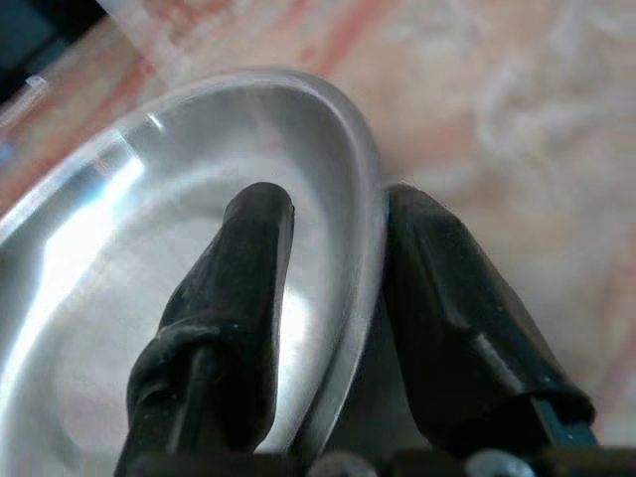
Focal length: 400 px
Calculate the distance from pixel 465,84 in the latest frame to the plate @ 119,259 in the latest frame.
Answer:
6.6 inches.
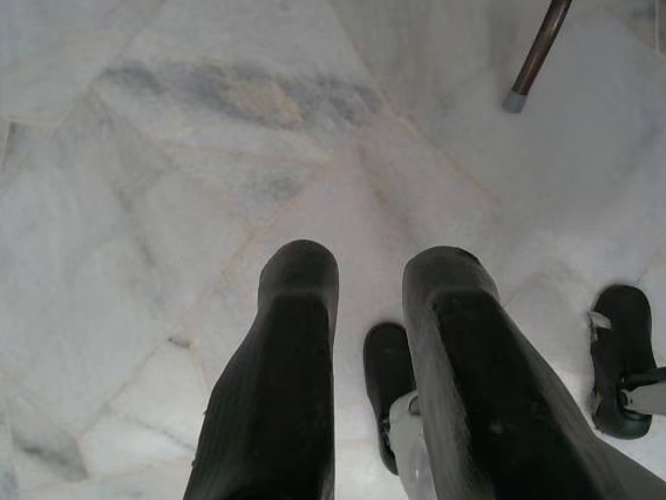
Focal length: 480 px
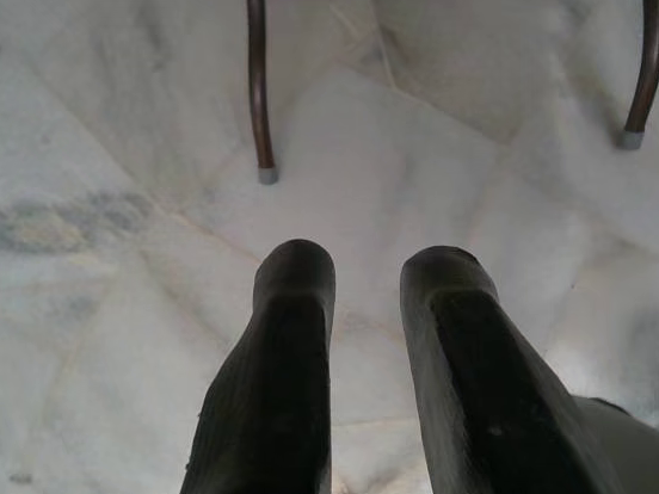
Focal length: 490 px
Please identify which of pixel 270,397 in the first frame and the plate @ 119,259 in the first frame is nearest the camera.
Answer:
Pixel 270,397 in the first frame.
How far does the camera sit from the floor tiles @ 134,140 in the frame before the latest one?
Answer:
25.2 inches.
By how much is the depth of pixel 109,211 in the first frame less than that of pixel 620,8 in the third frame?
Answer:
16.4 inches.
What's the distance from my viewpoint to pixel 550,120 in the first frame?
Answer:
4.7 inches.
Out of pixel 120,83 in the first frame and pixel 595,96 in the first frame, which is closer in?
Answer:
Pixel 595,96 in the first frame.
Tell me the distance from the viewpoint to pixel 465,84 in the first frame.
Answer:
5.6 inches.
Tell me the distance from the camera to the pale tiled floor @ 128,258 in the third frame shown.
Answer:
26.2 inches.
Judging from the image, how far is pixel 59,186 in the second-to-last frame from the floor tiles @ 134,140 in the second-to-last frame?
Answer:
4.8 inches.
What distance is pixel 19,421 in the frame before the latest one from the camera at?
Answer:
25.6 inches.
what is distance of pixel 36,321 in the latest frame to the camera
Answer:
26.6 inches.
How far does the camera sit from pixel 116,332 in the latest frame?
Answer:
26.1 inches.
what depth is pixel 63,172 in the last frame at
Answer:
26.8 inches.
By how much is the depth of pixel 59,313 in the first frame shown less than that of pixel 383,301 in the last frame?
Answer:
17.5 inches.
